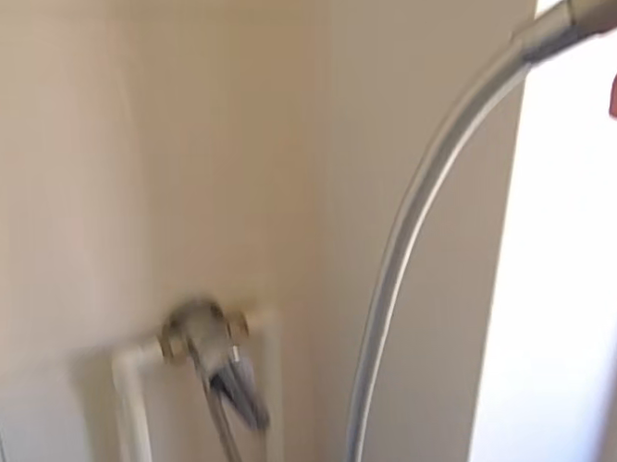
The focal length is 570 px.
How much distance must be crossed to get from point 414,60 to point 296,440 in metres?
0.479

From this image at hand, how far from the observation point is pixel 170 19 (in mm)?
517

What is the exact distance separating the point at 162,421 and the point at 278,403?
0.126 meters

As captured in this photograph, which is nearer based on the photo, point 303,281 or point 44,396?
point 44,396

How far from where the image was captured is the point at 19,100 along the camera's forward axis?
0.454 metres

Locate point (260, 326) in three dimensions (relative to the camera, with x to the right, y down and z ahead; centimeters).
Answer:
(-5.0, 10.0, 60.4)

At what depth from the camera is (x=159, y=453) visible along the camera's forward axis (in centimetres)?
62.7

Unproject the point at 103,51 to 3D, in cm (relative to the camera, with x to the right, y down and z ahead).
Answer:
(-17.3, -15.2, 49.1)

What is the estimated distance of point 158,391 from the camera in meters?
0.612

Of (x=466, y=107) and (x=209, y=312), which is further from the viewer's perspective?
(x=209, y=312)

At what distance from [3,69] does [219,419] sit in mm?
388

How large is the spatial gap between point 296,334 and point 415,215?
0.417 meters

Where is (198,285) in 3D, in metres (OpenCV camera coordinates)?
(-0.112, 0.055, 0.594)

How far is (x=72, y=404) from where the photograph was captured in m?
0.547

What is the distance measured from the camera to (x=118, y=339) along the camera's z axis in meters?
0.531

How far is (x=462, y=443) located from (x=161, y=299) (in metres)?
0.314

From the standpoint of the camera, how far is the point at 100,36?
487 millimetres

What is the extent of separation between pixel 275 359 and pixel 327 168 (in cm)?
21.5

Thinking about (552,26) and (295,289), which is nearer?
(552,26)

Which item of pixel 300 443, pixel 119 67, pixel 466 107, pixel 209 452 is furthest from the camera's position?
pixel 300 443

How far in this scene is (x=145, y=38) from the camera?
51.0 cm

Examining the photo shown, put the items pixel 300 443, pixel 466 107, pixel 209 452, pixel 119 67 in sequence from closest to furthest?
1. pixel 466 107
2. pixel 119 67
3. pixel 209 452
4. pixel 300 443

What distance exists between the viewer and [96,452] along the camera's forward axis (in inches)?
22.95
